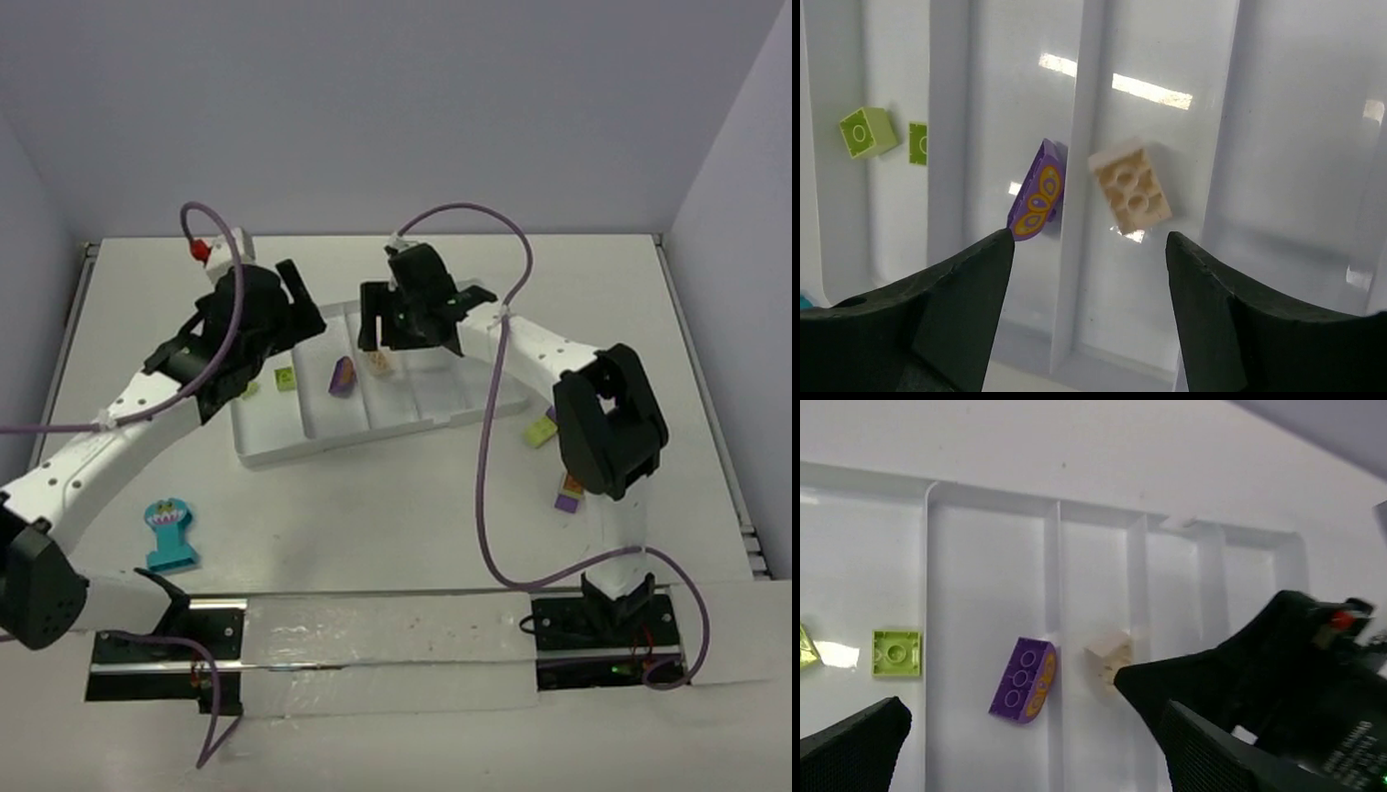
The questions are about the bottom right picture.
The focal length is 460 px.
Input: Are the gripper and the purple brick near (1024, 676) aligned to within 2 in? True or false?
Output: false
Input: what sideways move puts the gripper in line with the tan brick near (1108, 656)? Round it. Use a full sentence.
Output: Measured left/right from the fingertips, the tan brick near (1108, 656) sits 2 in right.
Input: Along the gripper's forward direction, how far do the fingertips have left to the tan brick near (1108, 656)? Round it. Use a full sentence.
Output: Counting only the direction the gripper points, the tan brick near (1108, 656) is ahead of the jaw tips by 6 in.
